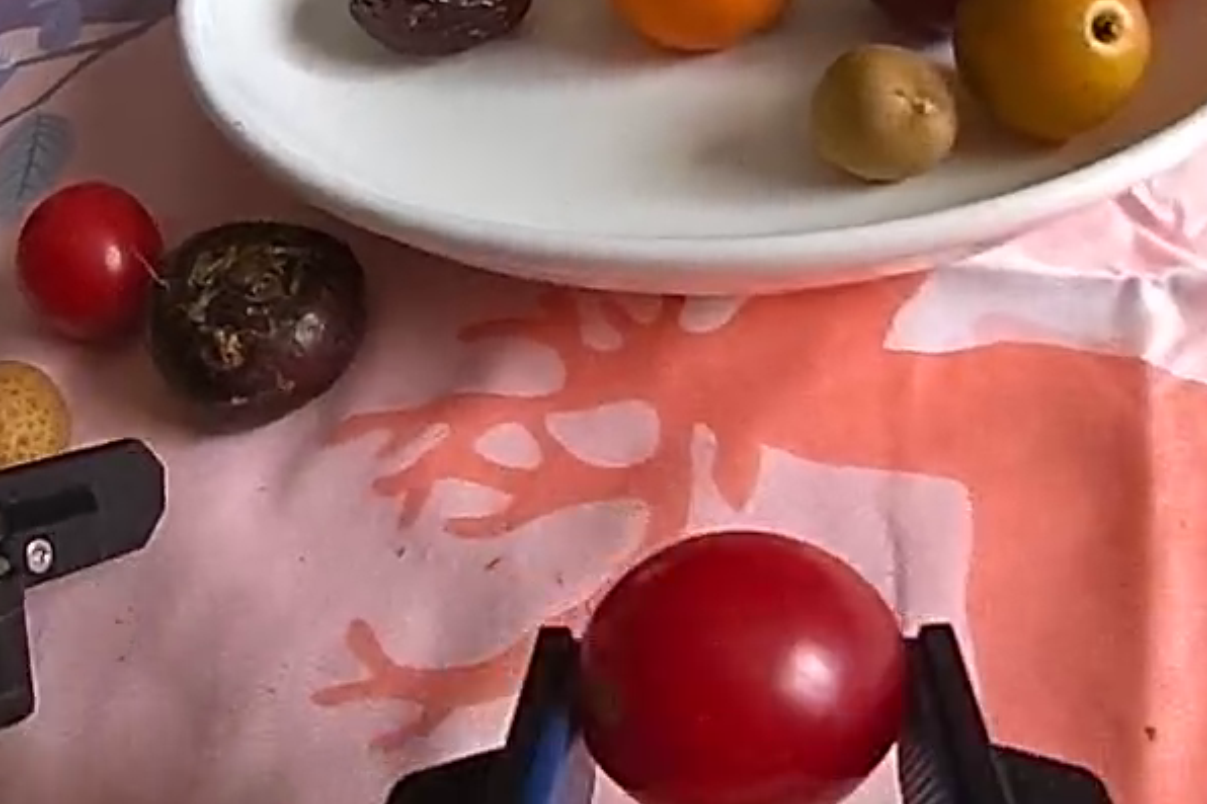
A laser rangefinder at the camera fires one pulse that strikes both the small shiny red tomato seen at (744, 669) and the small tan fruit seen at (877, 110). Does the reflection off the small shiny red tomato seen at (744, 669) come back later?
1: no
2: yes
-> 1
Considering only the small shiny red tomato seen at (744, 669) and the small tan fruit seen at (877, 110), is the small tan fruit seen at (877, 110) in the background or the foreground?
1: the background
2: the foreground
-> 1
If you crop this photo from the top edge downward, is the small shiny red tomato seen at (744, 669) the last of the two to be cut away, compared with the small tan fruit seen at (877, 110)?
1: no
2: yes
-> 2
